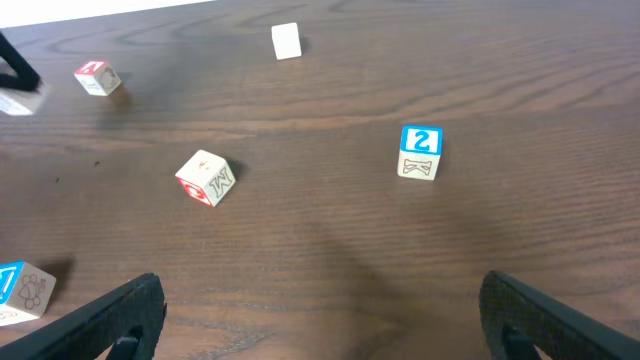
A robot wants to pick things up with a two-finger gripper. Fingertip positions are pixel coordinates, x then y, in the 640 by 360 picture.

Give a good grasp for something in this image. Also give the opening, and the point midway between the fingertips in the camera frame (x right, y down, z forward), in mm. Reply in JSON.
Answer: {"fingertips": [[264, 57], [311, 39]], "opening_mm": 66, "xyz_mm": [-35, -161, 401]}

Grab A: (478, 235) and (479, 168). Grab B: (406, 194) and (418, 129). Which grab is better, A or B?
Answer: B

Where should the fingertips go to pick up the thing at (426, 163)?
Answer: [[386, 156], [450, 164]]

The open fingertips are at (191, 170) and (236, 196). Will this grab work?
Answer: Yes

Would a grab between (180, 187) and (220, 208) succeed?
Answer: Yes

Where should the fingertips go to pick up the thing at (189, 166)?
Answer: [[188, 212], [233, 161]]

